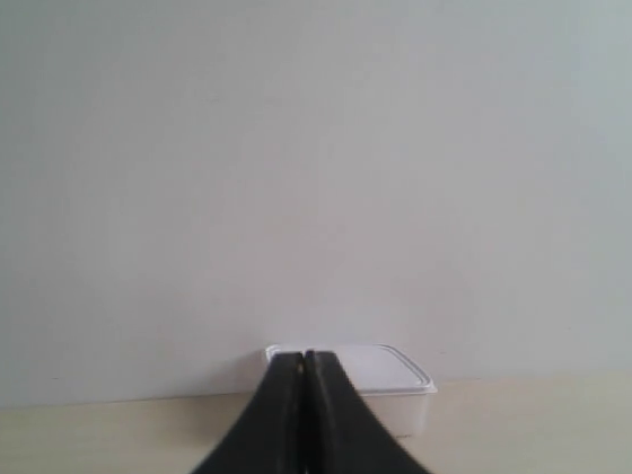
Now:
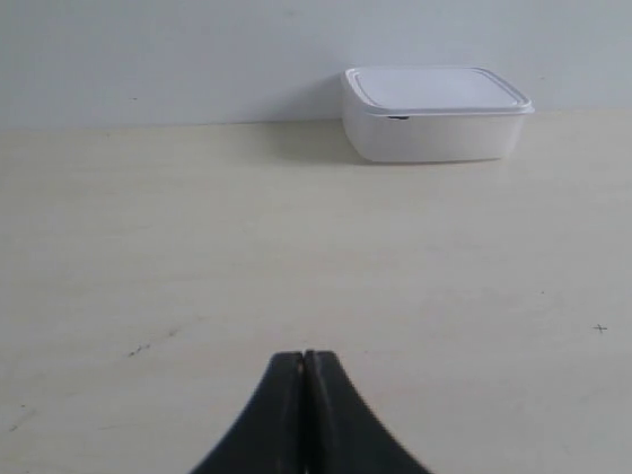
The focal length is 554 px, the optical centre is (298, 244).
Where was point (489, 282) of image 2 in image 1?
out of view
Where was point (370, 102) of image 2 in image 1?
hidden
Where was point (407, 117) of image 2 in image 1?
hidden
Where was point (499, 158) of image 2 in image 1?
[411, 434]
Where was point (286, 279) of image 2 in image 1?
out of view
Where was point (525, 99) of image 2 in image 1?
[427, 379]
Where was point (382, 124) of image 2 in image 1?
hidden
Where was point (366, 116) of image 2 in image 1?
hidden
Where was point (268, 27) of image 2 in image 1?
[193, 311]
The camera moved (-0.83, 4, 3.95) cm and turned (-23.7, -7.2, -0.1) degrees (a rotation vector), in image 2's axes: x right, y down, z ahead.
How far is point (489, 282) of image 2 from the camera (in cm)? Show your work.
Same point in image 1: out of view, so can't triangulate
Depth by eye ≈ 43.0 cm
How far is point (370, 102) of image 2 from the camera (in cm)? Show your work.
Same point in image 1: hidden, so can't triangulate
Depth by eye ≈ 55.9 cm
